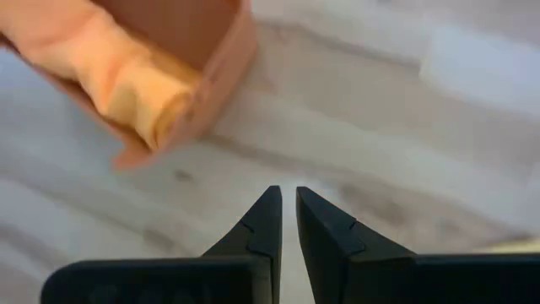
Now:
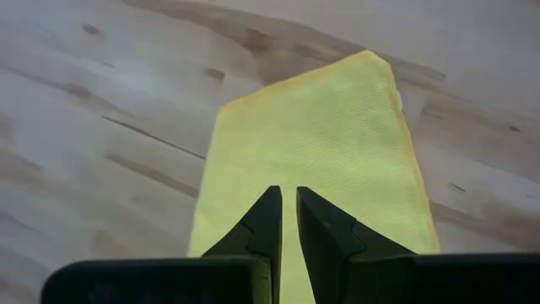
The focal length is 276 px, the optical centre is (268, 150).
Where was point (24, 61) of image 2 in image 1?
[93, 199]
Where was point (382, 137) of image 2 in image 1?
out of view
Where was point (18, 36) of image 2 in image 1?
[89, 172]
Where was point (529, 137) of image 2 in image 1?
out of view
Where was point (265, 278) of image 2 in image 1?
on the gripper
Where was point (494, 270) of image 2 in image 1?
on the gripper
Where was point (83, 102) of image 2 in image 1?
[162, 252]
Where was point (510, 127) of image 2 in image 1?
out of view
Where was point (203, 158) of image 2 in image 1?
out of view
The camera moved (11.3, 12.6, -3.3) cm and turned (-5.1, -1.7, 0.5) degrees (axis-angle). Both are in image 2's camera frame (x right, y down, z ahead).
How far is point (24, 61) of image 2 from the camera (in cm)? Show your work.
Same point in image 1: (93, 199)
Lens distortion: small
With the camera's turn undone = (93, 199) rotated by (5.1, 1.7, -0.5) degrees = (107, 175)
Shift in y = 175 - 61 = 114 px
Pixels from centre = 175 - 150 = 25 px
Depth = (focal length × move down - pixels from centre × move ahead) / shift = (276 × 12.6 - 25 × (-3.3)) / 114 = (3477.6 - (-82.5)) / 114 = 3560.1 / 114 = 31.2 cm
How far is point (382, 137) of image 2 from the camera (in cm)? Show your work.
Same point in image 1: out of view, so can't triangulate
Depth by eye ≈ 23.1 cm
